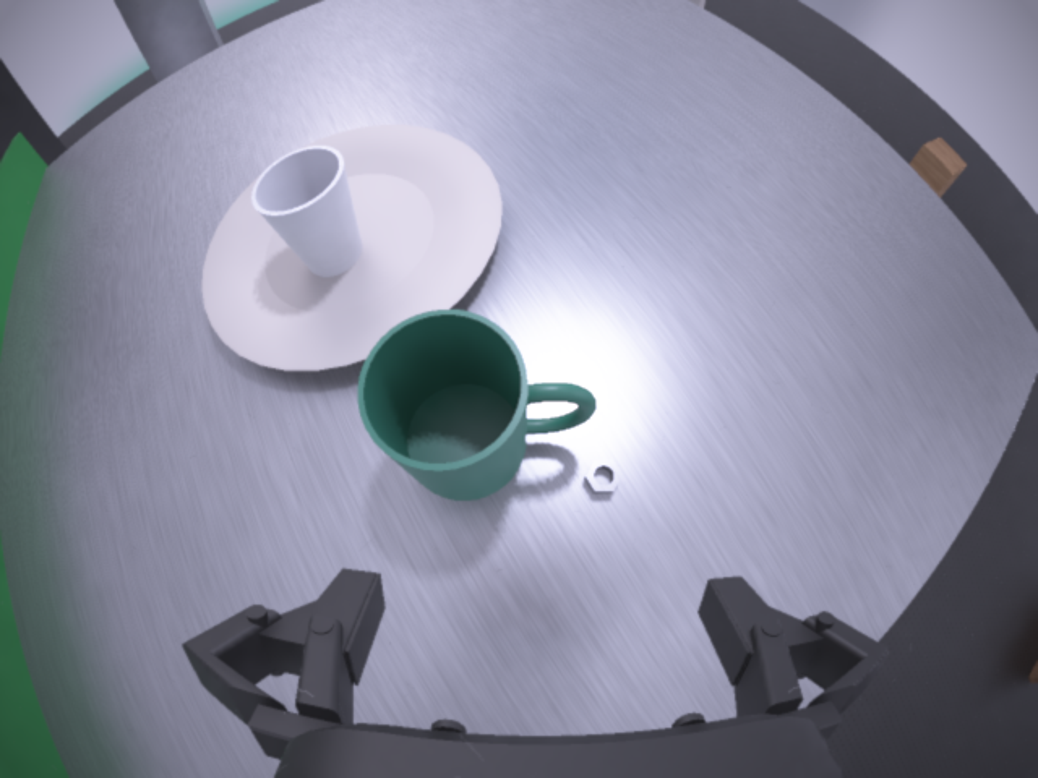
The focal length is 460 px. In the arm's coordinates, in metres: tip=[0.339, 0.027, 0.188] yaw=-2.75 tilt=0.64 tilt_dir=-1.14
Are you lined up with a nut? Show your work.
Nut: at (610, 470)
Going straight down, the gripper lands at: (532, 579)
Offset right in the picture ≈ 0.046 m
Offset up in the picture ≈ 0.065 m
Picture right, in the arm's axes = (cos(yaw), sin(yaw)) = (cos(-2.75), sin(-2.75)) = (-0.924, -0.382)
Picture up, in the arm's axes = (-sin(yaw), cos(yaw)) = (0.382, -0.924)
Move = offset right × picture right + offset up × picture up = 0.046 × (-0.924, -0.382) + 0.065 × (0.382, -0.924) = (-0.018, -0.078) m
Target = tip + move = (0.339, 0.027) + (-0.018, -0.078) = (0.321, -0.051) m
Length of the move = √((-0.018)² + (-0.078)²) = 0.080 m
Lined up (within 0.02 m)? 0.080 ≥ 0.02, so no
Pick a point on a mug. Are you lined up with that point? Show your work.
Mug: at (458, 402)
Going straight down, the gripper lands at: (532, 579)
Offset right in the picture ≈ -0.049 m
Offset up in the picture ≈ 0.108 m
Picture right, in the arm's axes = (cos(yaw), sin(yaw)) = (cos(-2.75), sin(-2.75)) = (-0.924, -0.382)
Picture up, in the arm's axes = (-sin(yaw), cos(yaw)) = (0.382, -0.924)
Move = offset right × picture right + offset up × picture up = -0.049 × (-0.924, -0.382) + 0.108 × (0.382, -0.924) = (0.087, -0.081) m
Target = tip + move = (0.339, 0.027) + (0.087, -0.081) = (0.426, -0.054) m
Length of the move = √(0.087² + (-0.081)²) = 0.119 m
Lined up (within 0.02 m)? 0.119 ≥ 0.02, so no
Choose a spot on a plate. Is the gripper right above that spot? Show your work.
Plate: at (396, 271)
Going straight down, the gripper lands at: (532, 579)
Offset right in the picture ≈ -0.106 m
Offset up in the picture ≈ 0.212 m
Picture right, in the arm's axes = (cos(yaw), sin(yaw)) = (cos(-2.75), sin(-2.75)) = (-0.924, -0.382)
Picture up, in the arm's axes = (-sin(yaw), cos(yaw)) = (0.382, -0.924)
Move = offset right × picture right + offset up × picture up = -0.106 × (-0.924, -0.382) + 0.212 × (0.382, -0.924) = (0.179, -0.155) m
Target = tip + move = (0.339, 0.027) + (0.179, -0.155) = (0.518, -0.128) m
Length of the move = √(0.179² + (-0.155)²) = 0.237 m
Lined up (within 0.02 m)? 0.237 ≥ 0.02, so no
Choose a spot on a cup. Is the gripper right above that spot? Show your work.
Cup: at (318, 221)
Going straight down, the gripper lands at: (532, 579)
Offset right in the picture ≈ -0.144 m
Offset up in the picture ≈ 0.206 m
Picture right, in the arm's axes = (cos(yaw), sin(yaw)) = (cos(-2.75), sin(-2.75)) = (-0.924, -0.382)
Picture up, in the arm's axes = (-sin(yaw), cos(yaw)) = (0.382, -0.924)
Move = offset right × picture right + offset up × picture up = -0.144 × (-0.924, -0.382) + 0.206 × (0.382, -0.924) = (0.212, -0.135) m
Target = tip + move = (0.339, 0.027) + (0.212, -0.135) = (0.551, -0.108) m
Length of the move = √(0.212² + (-0.135)²) = 0.251 m
Lined up (within 0.02 m)? 0.251 ≥ 0.02, so no
